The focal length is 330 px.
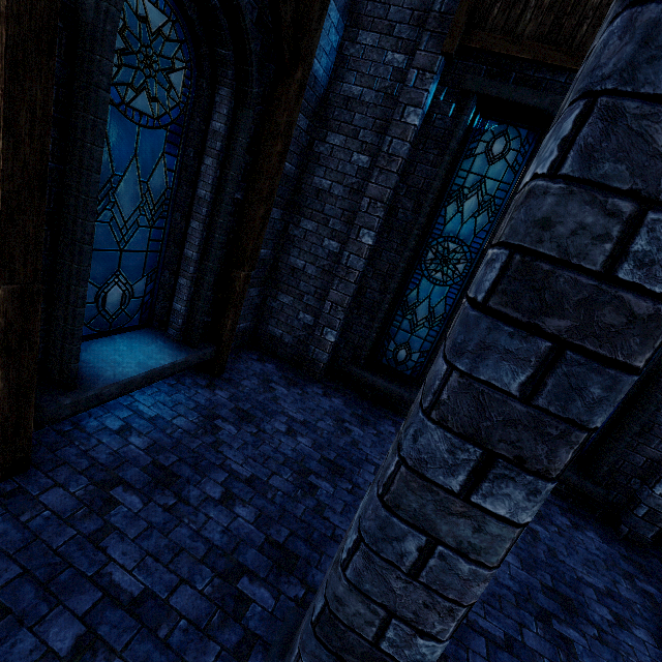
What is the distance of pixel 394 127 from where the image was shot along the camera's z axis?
5.32 metres

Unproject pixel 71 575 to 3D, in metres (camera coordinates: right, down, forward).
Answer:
(-1.95, 1.84, 2.49)

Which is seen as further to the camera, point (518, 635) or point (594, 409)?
point (518, 635)

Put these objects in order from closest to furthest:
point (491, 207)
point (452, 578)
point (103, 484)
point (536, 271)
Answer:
1. point (536, 271)
2. point (452, 578)
3. point (103, 484)
4. point (491, 207)

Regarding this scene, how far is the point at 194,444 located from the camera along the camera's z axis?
4.07m

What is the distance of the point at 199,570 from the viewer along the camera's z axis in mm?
2822

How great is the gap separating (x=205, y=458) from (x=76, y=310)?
6.88 ft

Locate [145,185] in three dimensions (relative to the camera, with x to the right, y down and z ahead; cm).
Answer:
(-216, -169, 385)

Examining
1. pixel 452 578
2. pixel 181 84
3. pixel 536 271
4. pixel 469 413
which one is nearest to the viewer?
pixel 536 271

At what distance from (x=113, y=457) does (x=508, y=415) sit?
3.94m

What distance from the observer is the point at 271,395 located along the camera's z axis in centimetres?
562

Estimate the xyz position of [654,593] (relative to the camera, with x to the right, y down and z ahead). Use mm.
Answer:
(4364, 3540, 4469)

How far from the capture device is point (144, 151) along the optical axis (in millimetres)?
3666

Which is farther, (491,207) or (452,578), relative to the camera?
(491,207)

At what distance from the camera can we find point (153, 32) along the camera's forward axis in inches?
128

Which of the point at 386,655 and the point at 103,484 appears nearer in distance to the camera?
the point at 386,655

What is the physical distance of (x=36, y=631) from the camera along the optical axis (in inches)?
85.4

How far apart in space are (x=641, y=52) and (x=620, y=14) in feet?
0.50

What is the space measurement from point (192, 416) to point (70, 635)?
2.47 meters

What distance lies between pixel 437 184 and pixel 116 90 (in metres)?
4.40

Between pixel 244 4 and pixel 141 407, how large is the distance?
4.62 metres

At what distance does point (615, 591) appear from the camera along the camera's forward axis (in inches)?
168

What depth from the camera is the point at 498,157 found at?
5.35m
